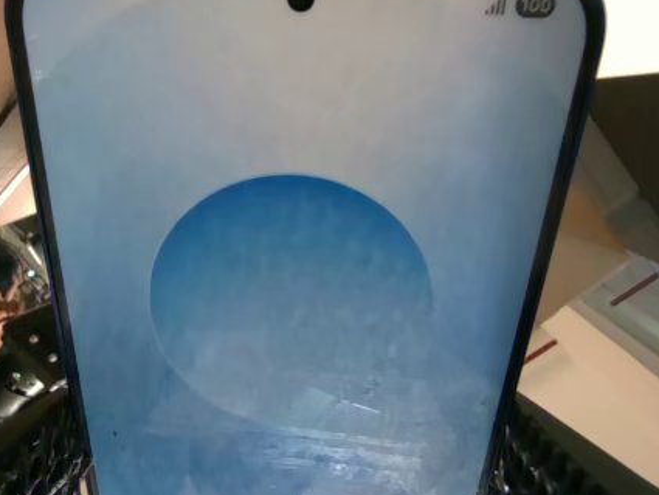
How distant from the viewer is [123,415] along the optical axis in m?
0.09

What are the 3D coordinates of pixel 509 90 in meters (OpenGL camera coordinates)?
(0.023, 0.020, -0.066)

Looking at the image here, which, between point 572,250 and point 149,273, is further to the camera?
point 572,250

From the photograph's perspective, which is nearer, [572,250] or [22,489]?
[22,489]

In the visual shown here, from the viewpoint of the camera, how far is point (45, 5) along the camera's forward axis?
0.196 ft

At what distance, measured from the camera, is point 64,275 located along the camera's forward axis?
0.245ft

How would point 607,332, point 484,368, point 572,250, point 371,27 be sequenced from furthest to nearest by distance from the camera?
point 607,332
point 572,250
point 484,368
point 371,27

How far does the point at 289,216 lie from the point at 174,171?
17mm

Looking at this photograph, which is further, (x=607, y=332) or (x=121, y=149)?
(x=607, y=332)

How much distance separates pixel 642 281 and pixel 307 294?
2.77m

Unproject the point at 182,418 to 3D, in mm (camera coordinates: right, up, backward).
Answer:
(-26, -30, -86)

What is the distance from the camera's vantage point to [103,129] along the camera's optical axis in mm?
66

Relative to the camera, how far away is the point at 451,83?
0.215ft

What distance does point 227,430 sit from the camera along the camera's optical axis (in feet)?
0.29

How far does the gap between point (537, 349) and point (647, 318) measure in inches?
31.40

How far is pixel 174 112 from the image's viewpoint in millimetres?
65

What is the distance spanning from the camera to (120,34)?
2.42 inches

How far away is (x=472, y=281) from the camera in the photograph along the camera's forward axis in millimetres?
77

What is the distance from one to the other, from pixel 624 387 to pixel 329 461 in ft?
10.06

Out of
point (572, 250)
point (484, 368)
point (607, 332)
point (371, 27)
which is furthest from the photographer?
point (607, 332)

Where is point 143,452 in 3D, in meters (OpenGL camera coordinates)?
(-0.034, -0.037, -0.089)

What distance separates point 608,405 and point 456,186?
9.945ft
